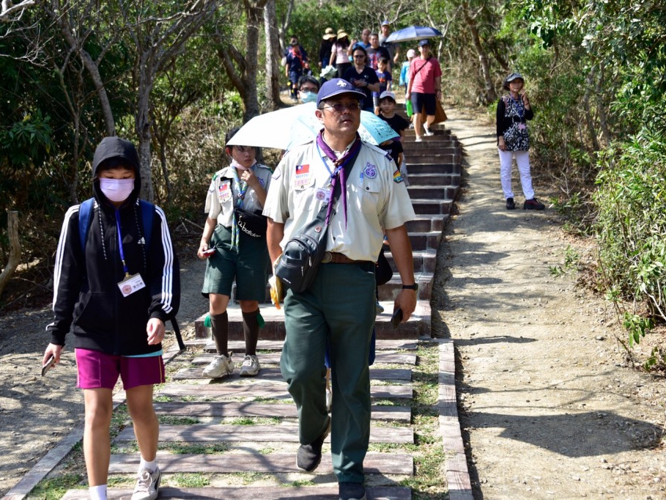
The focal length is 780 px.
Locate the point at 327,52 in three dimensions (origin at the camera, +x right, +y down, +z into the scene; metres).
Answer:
(-0.13, -4.86, 19.06)

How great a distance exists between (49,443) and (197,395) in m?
1.05

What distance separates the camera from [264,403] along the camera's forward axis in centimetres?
535

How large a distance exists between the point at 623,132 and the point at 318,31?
18.6 meters

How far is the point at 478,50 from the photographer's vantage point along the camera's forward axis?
1898 centimetres

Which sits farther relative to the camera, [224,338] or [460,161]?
[460,161]

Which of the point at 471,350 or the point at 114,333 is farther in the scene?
the point at 471,350

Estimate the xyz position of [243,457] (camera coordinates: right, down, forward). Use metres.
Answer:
(-0.51, 1.19, 4.44)

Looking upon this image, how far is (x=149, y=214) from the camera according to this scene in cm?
375

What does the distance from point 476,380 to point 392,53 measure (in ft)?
65.7

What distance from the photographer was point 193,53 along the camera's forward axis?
1235 centimetres

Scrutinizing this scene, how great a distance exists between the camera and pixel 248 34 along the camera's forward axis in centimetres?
1341

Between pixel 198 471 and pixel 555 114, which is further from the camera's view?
pixel 555 114

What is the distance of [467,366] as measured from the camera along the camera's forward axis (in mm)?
6274

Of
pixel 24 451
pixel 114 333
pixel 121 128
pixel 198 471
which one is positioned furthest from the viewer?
pixel 121 128

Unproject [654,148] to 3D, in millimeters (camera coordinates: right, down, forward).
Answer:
(2416, -762, 5860)

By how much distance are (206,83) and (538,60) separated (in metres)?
6.10

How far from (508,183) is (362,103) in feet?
7.64

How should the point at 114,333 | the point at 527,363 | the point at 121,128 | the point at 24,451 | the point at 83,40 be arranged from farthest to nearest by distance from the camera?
the point at 121,128 > the point at 83,40 > the point at 527,363 > the point at 24,451 > the point at 114,333

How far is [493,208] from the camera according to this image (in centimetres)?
1092

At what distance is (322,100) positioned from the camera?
152 inches

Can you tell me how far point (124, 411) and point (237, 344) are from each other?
5.21 feet

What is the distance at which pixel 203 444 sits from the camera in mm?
4680
